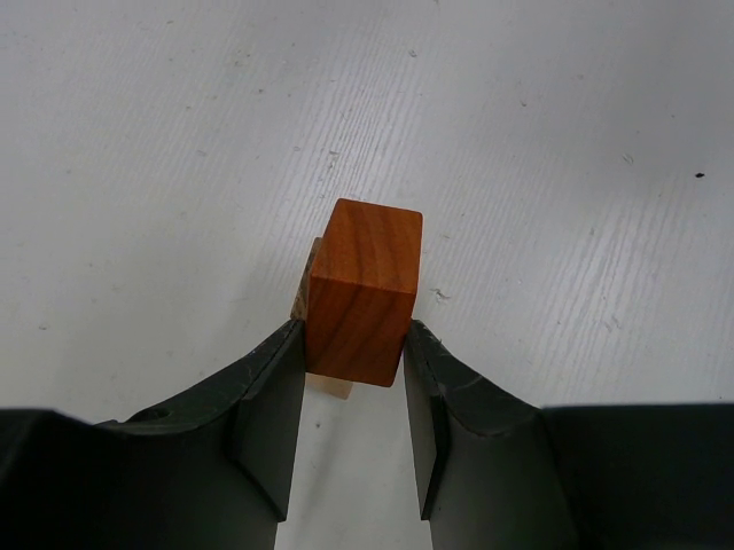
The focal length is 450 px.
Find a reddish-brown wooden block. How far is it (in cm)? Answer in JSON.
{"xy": [361, 292], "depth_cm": 12.4}
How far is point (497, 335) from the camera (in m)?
0.221
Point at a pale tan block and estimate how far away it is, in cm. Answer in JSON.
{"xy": [329, 390], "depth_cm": 21.9}
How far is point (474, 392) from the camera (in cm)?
8.5
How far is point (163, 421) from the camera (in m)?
0.068
